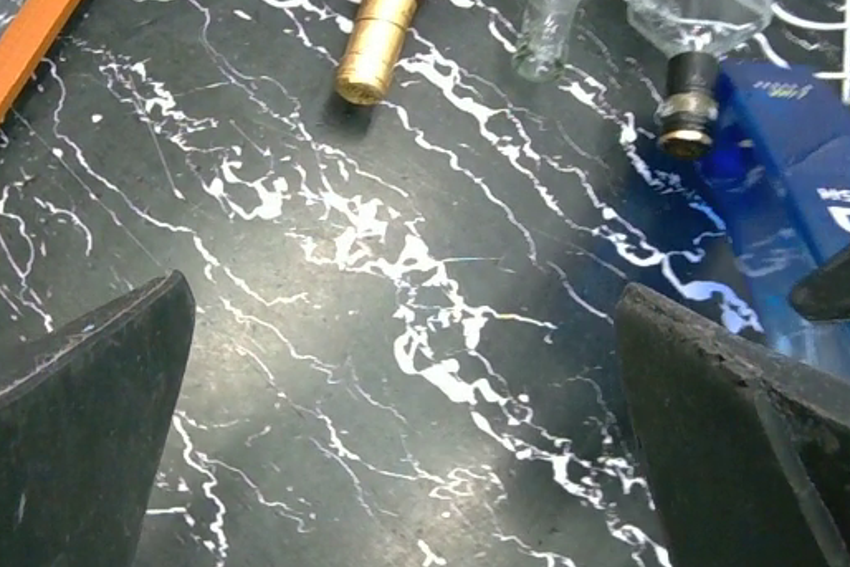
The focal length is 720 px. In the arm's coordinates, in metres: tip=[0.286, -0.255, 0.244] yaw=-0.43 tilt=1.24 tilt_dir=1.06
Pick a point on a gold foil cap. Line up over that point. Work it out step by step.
Gold foil cap: at (389, 4)
Spot straight below the gripper: (301, 398)
Gap right in the image: about 0.032 m
Gap up in the image: about 0.201 m
Image right, in the arm's axes = (cos(yaw), sin(yaw)) = (cos(-0.43), sin(-0.43)) = (0.909, -0.417)
Image up, in the arm's axes = (-sin(yaw), cos(yaw)) = (0.417, 0.909)
Move = gap right * image right + gap up * image up = 0.032 * (0.909, -0.417) + 0.201 * (0.417, 0.909) = (0.113, 0.169) m
New position = tip + move = (0.286, -0.255) + (0.113, 0.169) = (0.399, -0.086) m
Distance to move = sqrt(0.113^2 + 0.169^2) = 0.203 m
Lined up already (within 0.02 m)? 0.203 >= 0.02, so no
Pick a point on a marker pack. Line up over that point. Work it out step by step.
Marker pack: at (804, 179)
Spot straight below the gripper: (301, 398)
Gap right in the image: about 0.199 m
Gap up in the image: about 0.082 m
Image right, in the arm's axes = (cos(yaw), sin(yaw)) = (cos(-0.43), sin(-0.43)) = (0.909, -0.417)
Image up, in the arm's axes = (-sin(yaw), cos(yaw)) = (0.417, 0.909)
Move = gap right * image right + gap up * image up = 0.199 * (0.909, -0.417) + 0.082 * (0.417, 0.909) = (0.215, -0.008) m
New position = tip + move = (0.286, -0.255) + (0.215, -0.008) = (0.501, -0.263) m
Distance to move = sqrt(0.215^2 + (-0.008)^2) = 0.215 m
Lined up already (within 0.02 m)? 0.215 >= 0.02, so no
